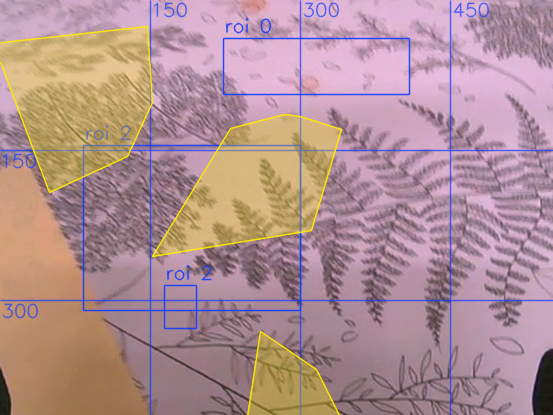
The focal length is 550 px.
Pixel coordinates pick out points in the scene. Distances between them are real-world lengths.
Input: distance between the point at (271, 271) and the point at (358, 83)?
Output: Roughly 9.6 cm.
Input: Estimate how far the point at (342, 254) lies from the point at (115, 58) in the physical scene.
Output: 14.9 cm or so.
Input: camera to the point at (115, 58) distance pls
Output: The depth is 25.6 cm.
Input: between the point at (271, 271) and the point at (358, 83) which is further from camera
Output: The point at (358, 83) is further.
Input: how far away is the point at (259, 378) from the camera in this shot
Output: 16.5 cm or so.
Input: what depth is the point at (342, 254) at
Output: 18.7 cm.
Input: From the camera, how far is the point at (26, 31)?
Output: I'd estimate 27.4 cm.
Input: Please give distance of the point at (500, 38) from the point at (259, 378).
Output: ~18.2 cm
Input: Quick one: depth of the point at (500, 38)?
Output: Depth: 24.3 cm.
